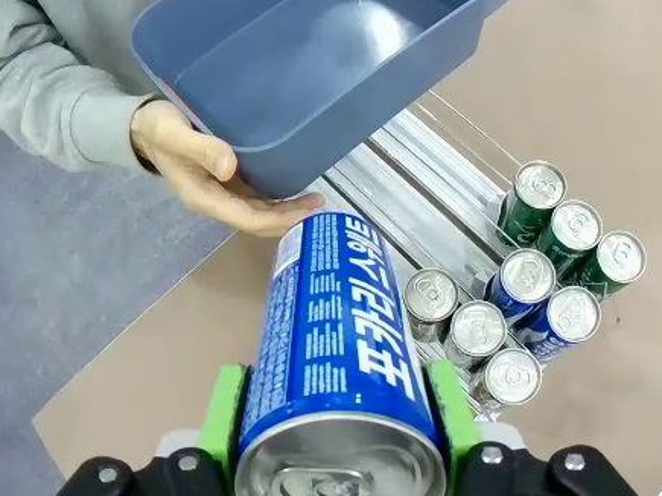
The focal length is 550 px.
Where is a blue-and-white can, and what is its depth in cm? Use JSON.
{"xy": [340, 470], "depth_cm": 10.9}
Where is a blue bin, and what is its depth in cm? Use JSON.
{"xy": [295, 44], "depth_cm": 51.5}
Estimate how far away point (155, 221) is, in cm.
169.5
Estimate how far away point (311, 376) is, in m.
0.117
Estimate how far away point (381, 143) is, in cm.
69.4
